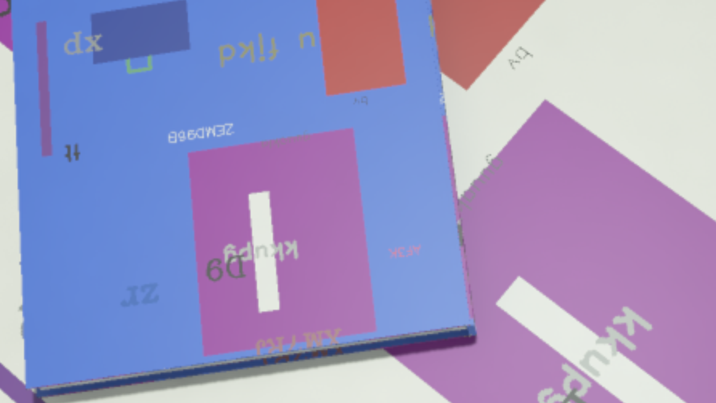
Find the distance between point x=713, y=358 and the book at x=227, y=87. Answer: 16.1 cm
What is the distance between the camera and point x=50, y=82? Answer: 53.9 cm
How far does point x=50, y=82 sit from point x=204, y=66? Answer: 4.7 cm
